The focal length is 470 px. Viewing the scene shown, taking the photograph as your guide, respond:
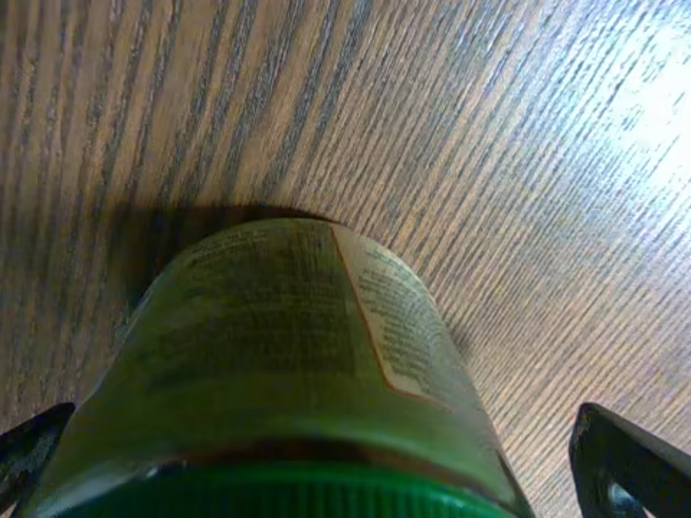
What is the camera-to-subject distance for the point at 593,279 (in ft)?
0.358

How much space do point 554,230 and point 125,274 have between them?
9.3 centimetres

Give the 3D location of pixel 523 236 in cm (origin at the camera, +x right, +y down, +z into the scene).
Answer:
(3.9, -0.5, 10.2)

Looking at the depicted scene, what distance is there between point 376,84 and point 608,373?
0.096 meters

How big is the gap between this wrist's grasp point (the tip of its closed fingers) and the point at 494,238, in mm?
53

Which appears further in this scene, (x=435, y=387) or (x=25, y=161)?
(x=25, y=161)

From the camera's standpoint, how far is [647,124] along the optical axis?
0.093 m

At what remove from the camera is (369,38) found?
82 millimetres

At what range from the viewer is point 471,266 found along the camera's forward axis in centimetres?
10.5

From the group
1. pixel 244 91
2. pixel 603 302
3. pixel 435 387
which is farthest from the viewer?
pixel 603 302

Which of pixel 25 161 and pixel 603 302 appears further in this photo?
pixel 603 302

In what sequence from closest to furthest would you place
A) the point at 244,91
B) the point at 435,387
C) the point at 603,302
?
the point at 435,387 < the point at 244,91 < the point at 603,302

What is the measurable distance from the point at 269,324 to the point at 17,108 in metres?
0.063

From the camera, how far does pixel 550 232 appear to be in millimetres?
103

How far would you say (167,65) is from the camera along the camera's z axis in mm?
81

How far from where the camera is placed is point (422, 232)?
100 mm

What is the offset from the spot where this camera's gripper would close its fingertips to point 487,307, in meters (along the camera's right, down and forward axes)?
(0.036, -0.023, 0.015)

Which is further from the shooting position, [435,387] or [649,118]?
[649,118]

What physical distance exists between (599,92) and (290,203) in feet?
0.208

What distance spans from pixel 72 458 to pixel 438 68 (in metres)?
0.082

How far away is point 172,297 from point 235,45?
0.149 feet

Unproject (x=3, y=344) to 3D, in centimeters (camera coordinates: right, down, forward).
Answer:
(-7.8, 1.9, 10.3)

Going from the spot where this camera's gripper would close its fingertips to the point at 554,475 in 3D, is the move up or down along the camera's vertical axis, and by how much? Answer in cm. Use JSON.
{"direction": "down", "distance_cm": 3.0}

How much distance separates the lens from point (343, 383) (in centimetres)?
5.5

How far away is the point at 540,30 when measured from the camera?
0.275 ft

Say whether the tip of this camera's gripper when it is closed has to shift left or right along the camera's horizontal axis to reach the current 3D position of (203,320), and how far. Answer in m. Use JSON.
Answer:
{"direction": "left", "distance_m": 0.018}

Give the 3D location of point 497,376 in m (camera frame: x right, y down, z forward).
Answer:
(0.039, 0.030, 0.120)
